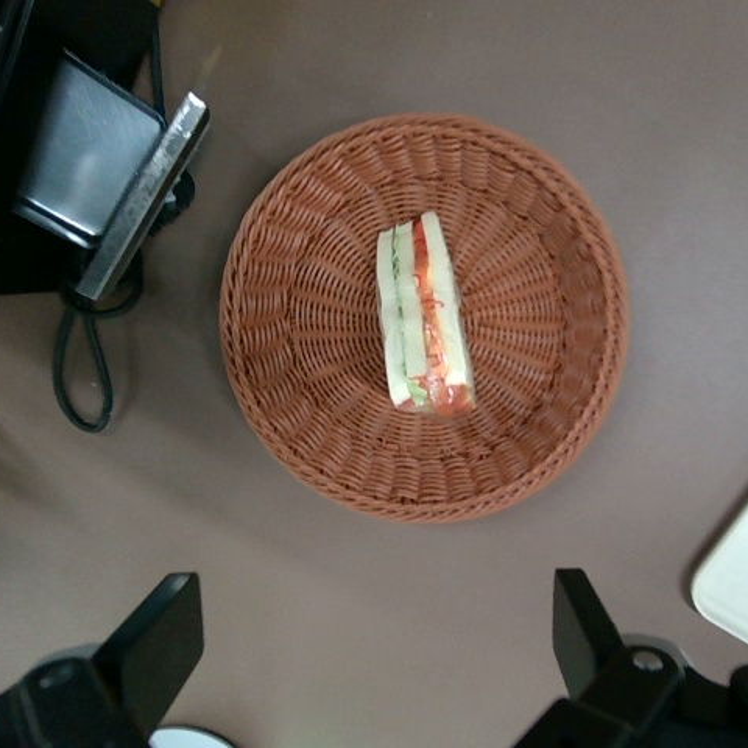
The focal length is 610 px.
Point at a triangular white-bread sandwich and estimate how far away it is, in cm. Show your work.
Pixel: (429, 373)
Endpoints: (380, 322), (458, 311)
Span in pixels = sqrt((458 - 380)**2 + (322 - 311)**2) = 79 px
Physical span ~ 5.1 cm
Depth = focal length * physical span / span in pixels = 610 * 5.1 / 79 = 39.4 cm
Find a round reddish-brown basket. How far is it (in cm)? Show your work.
Pixel: (533, 253)
Endpoints: (222, 318), (627, 318)
Span in pixels = 627 - 222 = 405 px
Physical span ~ 28.9 cm
Depth = focal length * physical span / span in pixels = 610 * 28.9 / 405 = 43.5 cm
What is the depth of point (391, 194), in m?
0.453
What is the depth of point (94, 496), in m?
0.525
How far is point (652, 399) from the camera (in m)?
0.494
